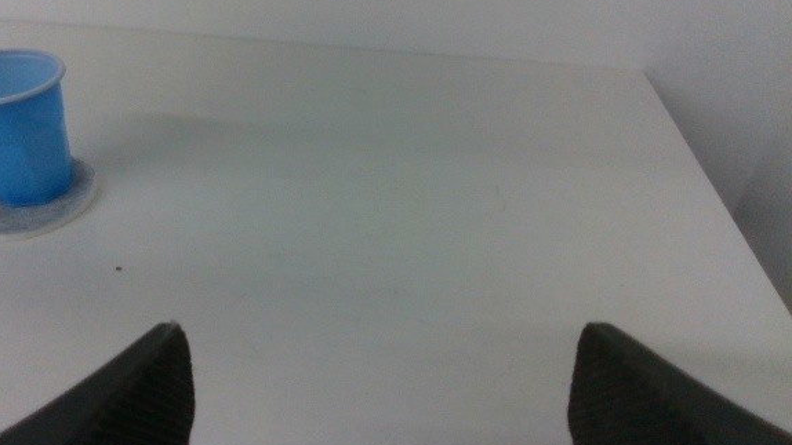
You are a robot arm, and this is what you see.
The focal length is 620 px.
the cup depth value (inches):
13.4
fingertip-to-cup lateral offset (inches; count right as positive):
-7.6
